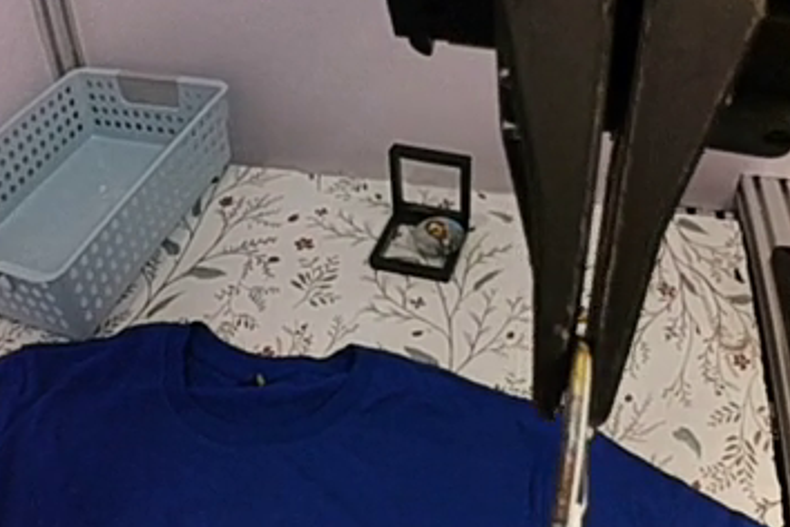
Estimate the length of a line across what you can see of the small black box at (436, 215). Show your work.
True span ≈ 6.9 cm
Edge pixels: (392, 207), (469, 221)
Apparent span = √((469 − 392)² + (221 − 207)²) = 78 px
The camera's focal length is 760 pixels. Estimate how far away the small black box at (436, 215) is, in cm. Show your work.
Distance = focal length × true span ÷ apparent span = 760 × 6.9 ÷ 78 = 67.2 cm
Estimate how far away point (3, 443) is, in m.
0.460
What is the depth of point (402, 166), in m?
0.679
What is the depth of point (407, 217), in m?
0.671
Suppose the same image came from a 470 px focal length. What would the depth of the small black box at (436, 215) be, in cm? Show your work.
Distance = focal length × true span ÷ apparent span = 470 × 6.9 ÷ 78 = 41.6 cm
